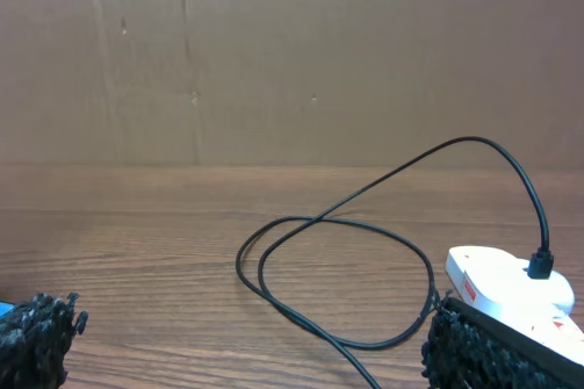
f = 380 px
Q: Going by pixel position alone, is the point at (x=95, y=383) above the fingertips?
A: no
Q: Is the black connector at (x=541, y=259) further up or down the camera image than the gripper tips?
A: up
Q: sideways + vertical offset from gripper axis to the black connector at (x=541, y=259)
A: right 9.0 inches; down 4.4 inches
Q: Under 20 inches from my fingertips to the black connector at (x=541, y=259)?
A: yes
